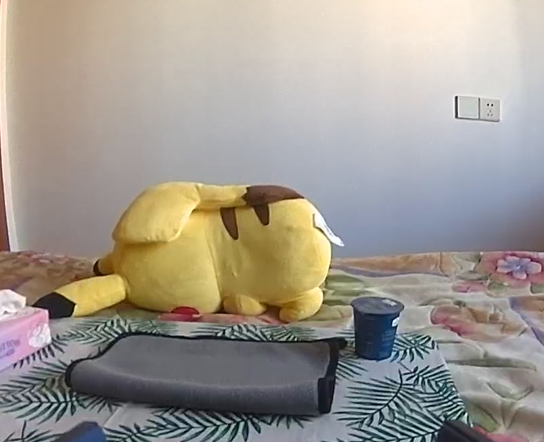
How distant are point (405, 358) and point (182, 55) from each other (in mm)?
1522

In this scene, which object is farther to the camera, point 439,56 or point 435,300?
point 439,56

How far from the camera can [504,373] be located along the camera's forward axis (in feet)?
1.924

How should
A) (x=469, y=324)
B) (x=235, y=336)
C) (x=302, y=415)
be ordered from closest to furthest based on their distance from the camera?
(x=302, y=415) < (x=235, y=336) < (x=469, y=324)

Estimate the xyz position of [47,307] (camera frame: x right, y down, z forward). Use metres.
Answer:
(-0.358, 0.128, 0.734)

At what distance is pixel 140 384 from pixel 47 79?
5.836 ft

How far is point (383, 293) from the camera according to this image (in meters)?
0.906

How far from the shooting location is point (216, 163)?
6.063ft

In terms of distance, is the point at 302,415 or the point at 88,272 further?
the point at 88,272

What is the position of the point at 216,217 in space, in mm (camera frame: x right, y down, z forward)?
(-93, -7, 851)

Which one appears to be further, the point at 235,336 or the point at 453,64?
the point at 453,64

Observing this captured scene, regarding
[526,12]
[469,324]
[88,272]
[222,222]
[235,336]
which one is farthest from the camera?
[526,12]

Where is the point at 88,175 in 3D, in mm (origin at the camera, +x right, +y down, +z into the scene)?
(-732, -200, 1929)

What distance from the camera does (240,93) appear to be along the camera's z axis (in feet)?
5.883

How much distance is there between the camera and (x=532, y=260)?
3.303ft

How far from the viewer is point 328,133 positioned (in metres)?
1.771

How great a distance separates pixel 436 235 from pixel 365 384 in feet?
4.393

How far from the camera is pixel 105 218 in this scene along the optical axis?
1949 millimetres

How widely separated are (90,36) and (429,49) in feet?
4.212

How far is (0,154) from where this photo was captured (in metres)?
1.898

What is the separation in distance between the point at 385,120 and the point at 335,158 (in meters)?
0.227

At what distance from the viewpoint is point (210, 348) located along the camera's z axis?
2.008ft

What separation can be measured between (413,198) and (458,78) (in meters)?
0.476
